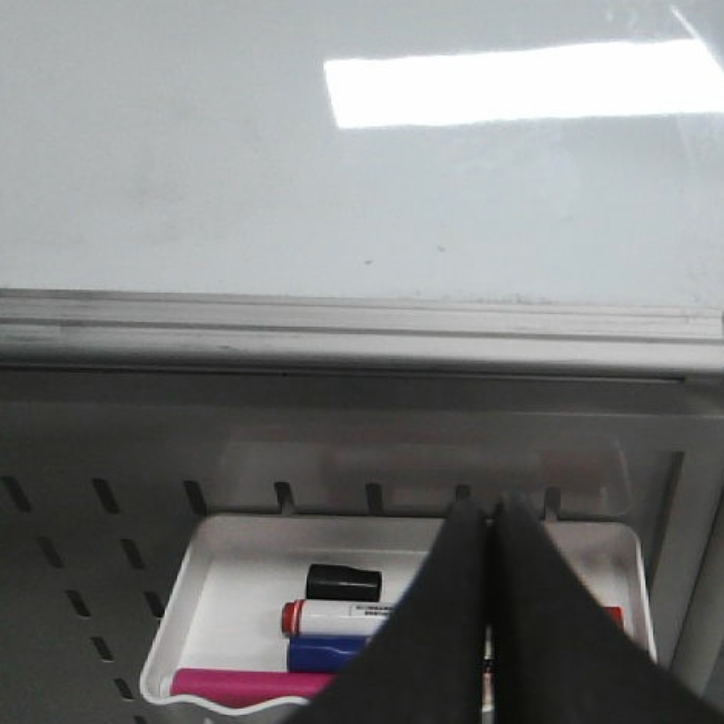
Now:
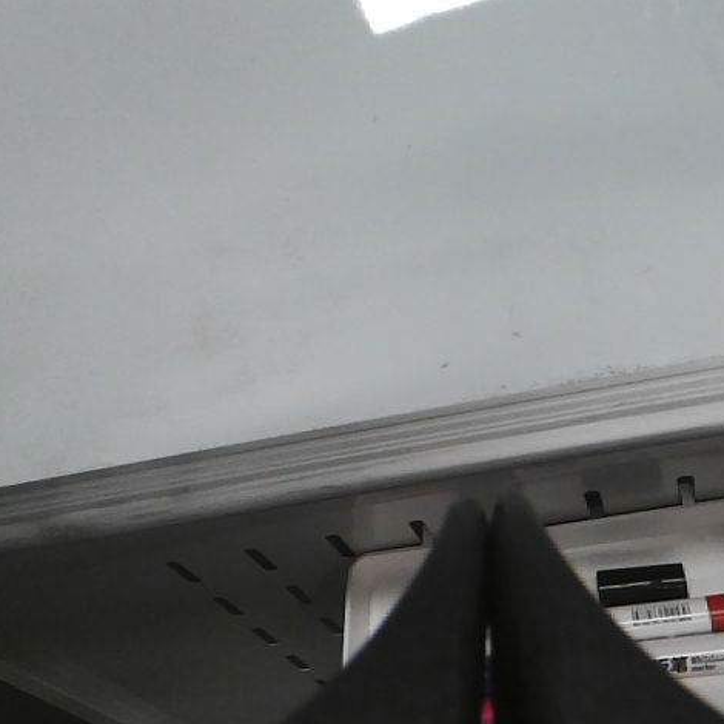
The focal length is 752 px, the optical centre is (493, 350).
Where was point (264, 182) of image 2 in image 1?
[241, 67]
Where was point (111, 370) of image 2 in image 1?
[36, 197]
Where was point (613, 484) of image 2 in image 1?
[486, 480]
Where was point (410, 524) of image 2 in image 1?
[275, 485]
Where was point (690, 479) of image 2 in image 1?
[558, 493]
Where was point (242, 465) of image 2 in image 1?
[143, 312]
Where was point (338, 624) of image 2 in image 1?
[161, 603]
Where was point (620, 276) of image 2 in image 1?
[543, 220]
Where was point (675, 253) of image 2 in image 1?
[594, 211]
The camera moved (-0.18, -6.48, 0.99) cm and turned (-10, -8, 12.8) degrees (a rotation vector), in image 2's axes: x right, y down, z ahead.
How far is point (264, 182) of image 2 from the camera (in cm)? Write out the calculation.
Same point in image 1: (241, 67)
Lens distortion: small
With the camera's turn undone = (241, 67) rotated by (10, 8, -12.8) degrees = (266, -22)
Disparity in y = -22 − 182 = -204 px
Pixels from centre = -22 − 350 = -372 px
Depth = (focal length × move down − pixels from centre × move ahead) / disparity = (752 × (-6.48) − (-372) × 0.99) / (-204) = (-4872.96 − (-368.28)) / (-204) = -4504.68 / (-204) = 22.1 cm
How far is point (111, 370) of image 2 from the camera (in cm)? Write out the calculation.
Same point in image 1: (36, 197)
Lens distortion: small
With the camera's turn undone = (36, 197) rotated by (10, 8, -12.8) degrees = (119, 164)
Disparity in y = 164 − 370 = -206 px
Pixels from centre = 164 − 350 = -186 px
Depth = (focal length × move down − pixels from centre × move ahead) / disparity = (752 × (-6.48) − (-186) × 0.99) / (-206) = (-4872.96 − (-184.14)) / (-206) = -4688.82 / (-206) = 22.8 cm
